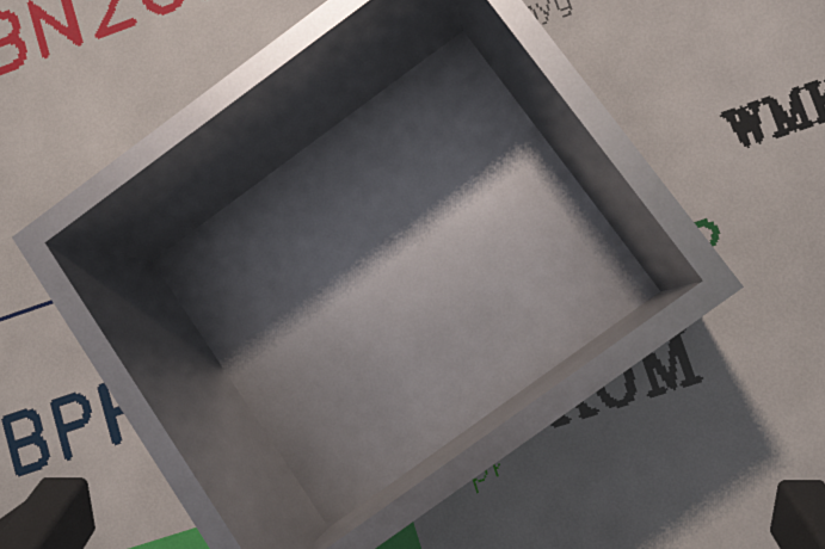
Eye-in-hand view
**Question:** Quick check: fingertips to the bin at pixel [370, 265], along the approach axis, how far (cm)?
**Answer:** 15.1

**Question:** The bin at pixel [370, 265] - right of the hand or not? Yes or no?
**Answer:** No.

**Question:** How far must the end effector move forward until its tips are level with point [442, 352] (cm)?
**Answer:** 13.7

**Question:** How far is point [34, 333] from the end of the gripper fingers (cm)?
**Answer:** 21.0

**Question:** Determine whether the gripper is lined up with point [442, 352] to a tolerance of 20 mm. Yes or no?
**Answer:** No.

